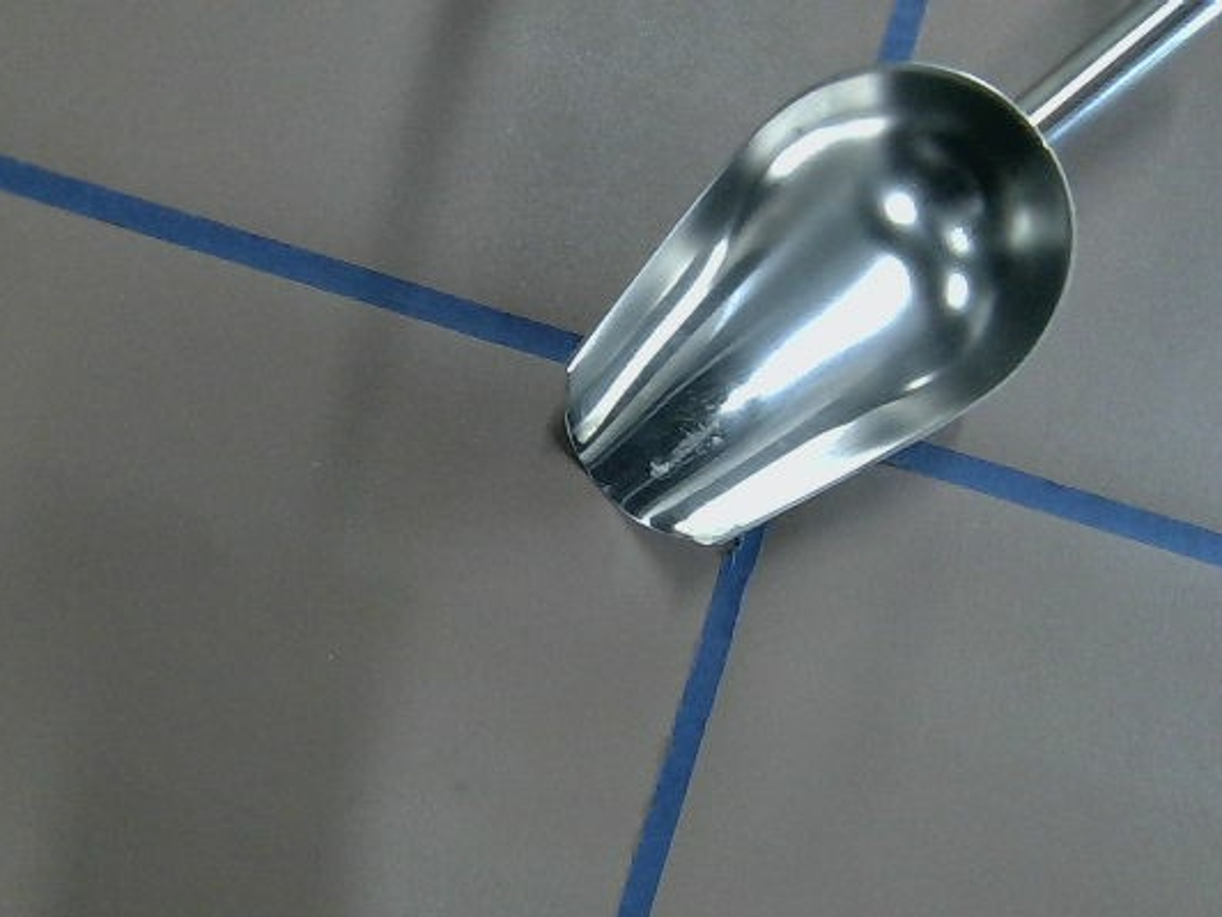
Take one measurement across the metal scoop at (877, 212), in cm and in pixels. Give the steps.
Physical span ~ 9.6 cm
Endpoints: (772, 121), (1030, 345)
Apparent span = sqrt((1030 - 772)**2 + (345 - 121)**2) = 342 px
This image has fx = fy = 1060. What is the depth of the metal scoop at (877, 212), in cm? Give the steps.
Depth = focal length * physical span / apparent span = 1060 * 9.6 / 342 = 29.8 cm
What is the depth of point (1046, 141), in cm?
28.6
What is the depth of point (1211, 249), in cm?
33.8
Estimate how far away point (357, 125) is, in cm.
32.3
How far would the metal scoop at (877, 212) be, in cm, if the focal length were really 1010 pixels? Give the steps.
Depth = focal length * physical span / apparent span = 1010 * 9.6 / 342 = 28.4 cm
